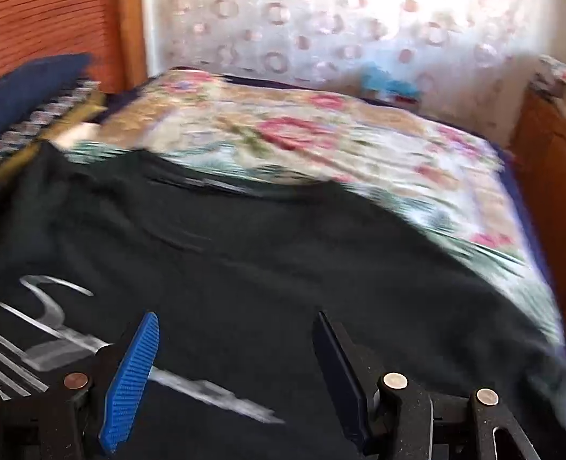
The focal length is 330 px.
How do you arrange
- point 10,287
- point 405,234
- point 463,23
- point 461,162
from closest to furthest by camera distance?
point 10,287 < point 405,234 < point 461,162 < point 463,23

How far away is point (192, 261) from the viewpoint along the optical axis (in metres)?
0.226

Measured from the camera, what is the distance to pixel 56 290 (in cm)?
19.3

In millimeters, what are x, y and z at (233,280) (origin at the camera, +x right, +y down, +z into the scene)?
(-32, 33, 217)

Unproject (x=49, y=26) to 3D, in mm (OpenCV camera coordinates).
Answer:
(-718, -673, 752)

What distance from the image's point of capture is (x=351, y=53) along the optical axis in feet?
5.559

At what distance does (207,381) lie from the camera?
0.164 meters

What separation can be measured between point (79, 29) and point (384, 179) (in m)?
1.121

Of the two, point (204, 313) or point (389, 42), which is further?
point (389, 42)

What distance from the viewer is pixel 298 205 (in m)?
0.277

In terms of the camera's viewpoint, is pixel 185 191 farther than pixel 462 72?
No

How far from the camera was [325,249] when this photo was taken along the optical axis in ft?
0.807

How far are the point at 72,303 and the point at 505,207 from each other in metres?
1.048

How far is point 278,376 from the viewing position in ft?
0.560

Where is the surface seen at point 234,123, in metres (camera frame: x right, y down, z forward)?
(-0.142, -0.327, 1.006)

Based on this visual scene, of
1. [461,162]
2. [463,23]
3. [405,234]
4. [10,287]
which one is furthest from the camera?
[463,23]

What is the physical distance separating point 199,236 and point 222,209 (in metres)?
0.037

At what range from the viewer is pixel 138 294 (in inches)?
7.90

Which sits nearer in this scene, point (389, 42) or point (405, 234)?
point (405, 234)

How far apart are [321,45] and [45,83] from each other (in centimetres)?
173.3

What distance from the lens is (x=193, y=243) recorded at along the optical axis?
239 millimetres

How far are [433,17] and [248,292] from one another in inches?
73.62

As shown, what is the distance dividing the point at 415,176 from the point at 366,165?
145 mm
